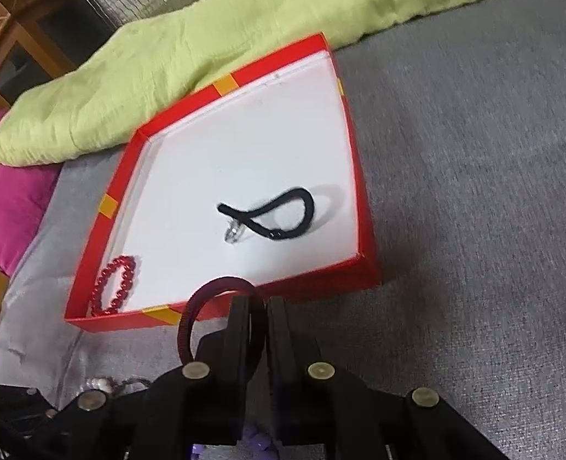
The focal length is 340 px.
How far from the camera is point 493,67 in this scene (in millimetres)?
208

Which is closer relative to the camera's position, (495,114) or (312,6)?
(495,114)

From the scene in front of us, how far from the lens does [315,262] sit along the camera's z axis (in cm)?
18.8

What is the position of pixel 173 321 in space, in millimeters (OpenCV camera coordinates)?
(-71, 61, 209)

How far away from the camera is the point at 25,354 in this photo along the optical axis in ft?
1.01

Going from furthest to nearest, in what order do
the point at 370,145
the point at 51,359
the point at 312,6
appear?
1. the point at 312,6
2. the point at 51,359
3. the point at 370,145

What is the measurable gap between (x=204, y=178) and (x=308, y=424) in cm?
25.3

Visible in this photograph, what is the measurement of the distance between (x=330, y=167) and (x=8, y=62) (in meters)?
1.16

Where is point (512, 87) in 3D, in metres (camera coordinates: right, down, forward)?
(0.171, -0.100, 0.188)

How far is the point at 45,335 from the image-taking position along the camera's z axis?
30.4 centimetres

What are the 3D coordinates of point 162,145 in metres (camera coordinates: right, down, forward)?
(-0.148, -0.104, 0.390)

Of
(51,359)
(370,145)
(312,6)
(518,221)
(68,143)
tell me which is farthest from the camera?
(68,143)

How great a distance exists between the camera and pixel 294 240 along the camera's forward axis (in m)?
0.20

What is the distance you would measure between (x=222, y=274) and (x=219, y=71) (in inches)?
10.65

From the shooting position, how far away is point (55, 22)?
722 millimetres

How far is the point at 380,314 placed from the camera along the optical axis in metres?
0.16

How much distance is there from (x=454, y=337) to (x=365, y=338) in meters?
0.04

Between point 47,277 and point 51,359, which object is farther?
point 47,277

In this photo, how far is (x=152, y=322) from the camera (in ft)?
0.71

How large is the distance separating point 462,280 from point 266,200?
0.462 ft

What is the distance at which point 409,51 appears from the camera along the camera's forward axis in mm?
269

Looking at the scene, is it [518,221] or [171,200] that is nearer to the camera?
[518,221]

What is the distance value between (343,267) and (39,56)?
108.0 centimetres
